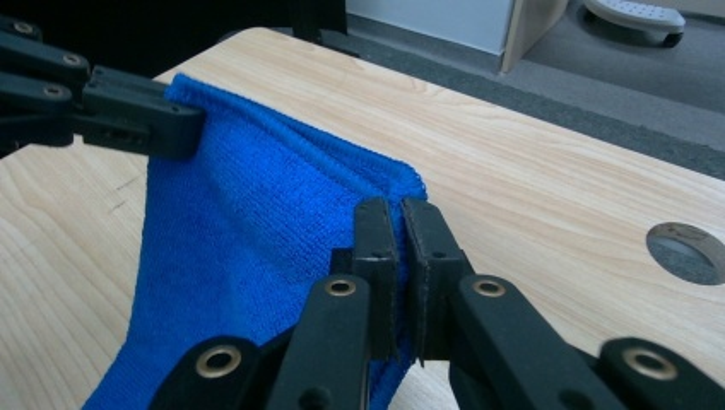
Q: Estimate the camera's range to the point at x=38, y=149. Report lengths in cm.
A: 38.2 centimetres.
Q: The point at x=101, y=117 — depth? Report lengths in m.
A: 0.131 metres.
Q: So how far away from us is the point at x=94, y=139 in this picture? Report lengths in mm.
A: 134 millimetres.
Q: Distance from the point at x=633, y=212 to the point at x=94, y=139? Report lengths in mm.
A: 330 millimetres.
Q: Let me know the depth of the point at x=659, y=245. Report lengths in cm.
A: 25.4 centimetres.
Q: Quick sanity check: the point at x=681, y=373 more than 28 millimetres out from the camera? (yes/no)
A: Yes.
